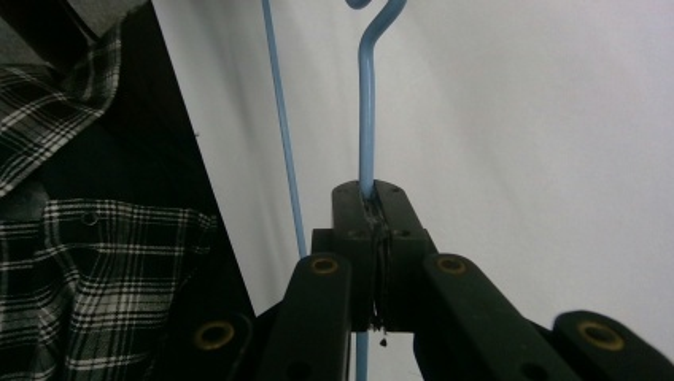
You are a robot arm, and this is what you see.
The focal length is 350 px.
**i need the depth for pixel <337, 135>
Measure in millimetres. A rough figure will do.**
276

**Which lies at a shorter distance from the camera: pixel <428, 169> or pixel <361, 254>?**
pixel <361, 254>

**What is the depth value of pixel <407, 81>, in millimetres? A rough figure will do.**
284

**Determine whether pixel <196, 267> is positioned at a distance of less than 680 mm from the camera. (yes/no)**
Yes.

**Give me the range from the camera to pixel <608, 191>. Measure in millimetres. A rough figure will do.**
264

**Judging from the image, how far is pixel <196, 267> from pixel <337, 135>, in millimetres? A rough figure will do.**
177

